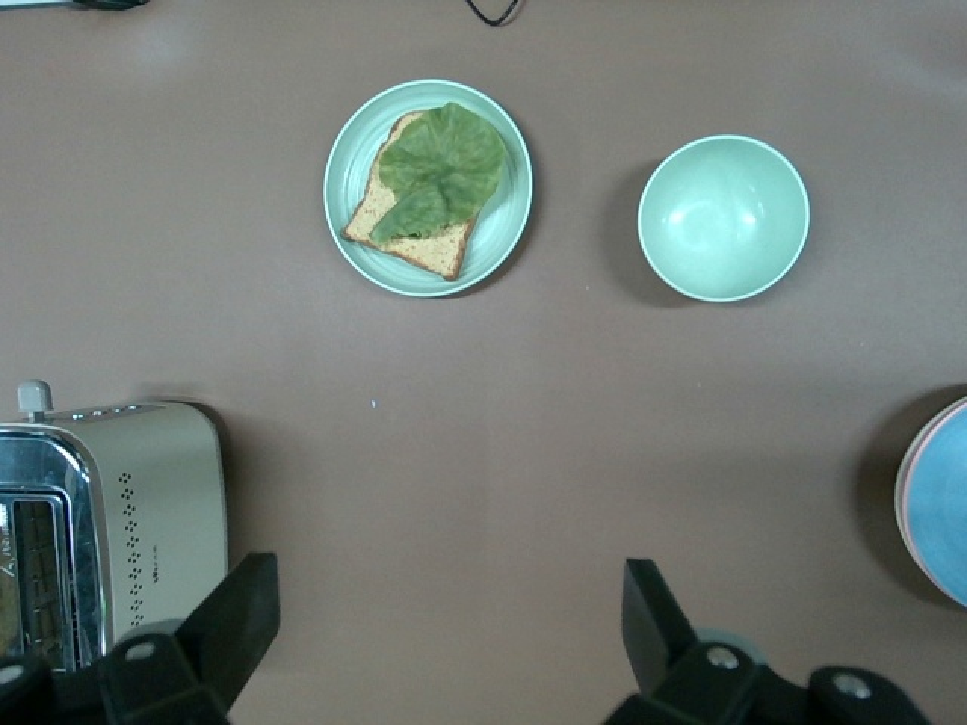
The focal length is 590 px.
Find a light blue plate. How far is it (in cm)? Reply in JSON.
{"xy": [502, 222], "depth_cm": 54.5}
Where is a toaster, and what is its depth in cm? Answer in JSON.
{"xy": [112, 490], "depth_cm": 45.8}
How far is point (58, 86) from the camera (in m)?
0.62
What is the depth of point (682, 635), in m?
0.12
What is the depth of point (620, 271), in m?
0.54
